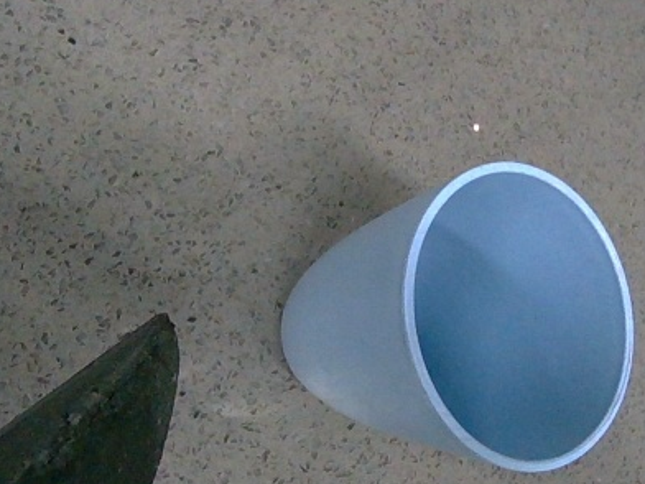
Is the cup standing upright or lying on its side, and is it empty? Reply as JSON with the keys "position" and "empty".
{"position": "lying on its side", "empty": true}
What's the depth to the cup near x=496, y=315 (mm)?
Around 217 millimetres.
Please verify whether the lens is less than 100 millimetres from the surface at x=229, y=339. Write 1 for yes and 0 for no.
0
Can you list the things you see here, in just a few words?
A light blue cup and a dark gripper finger
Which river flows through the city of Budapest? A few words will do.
The Danube
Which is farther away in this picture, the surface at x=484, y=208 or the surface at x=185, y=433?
Looks like the surface at x=185, y=433.
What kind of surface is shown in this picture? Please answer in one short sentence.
It is a greyish-beige speckled surface that looks like stone or terrazzo.
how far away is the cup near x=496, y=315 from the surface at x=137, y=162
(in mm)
Just about 132 millimetres.
